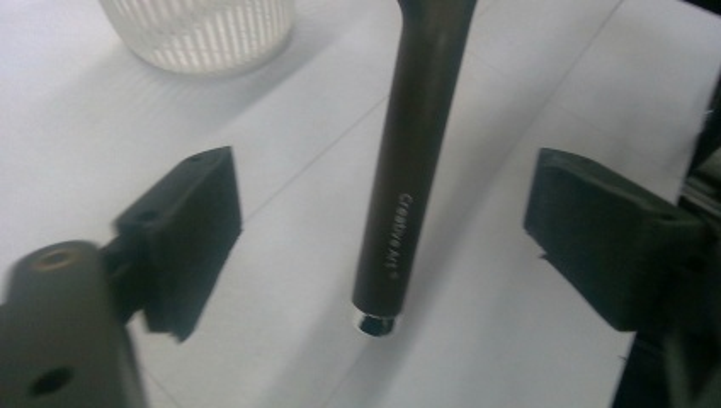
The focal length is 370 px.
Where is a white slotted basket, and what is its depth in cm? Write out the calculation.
Pixel: (194, 36)
Edge pixels: (121, 36), (288, 36)
Size in the image = 288 − 121 = 167 px
Real size ≈ 10.7 cm
Distance = focal length × real size / size in the image = 370 × 10.7 / 167 = 23.7 cm
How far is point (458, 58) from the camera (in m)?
0.096
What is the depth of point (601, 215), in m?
0.076
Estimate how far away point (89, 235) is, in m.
0.188
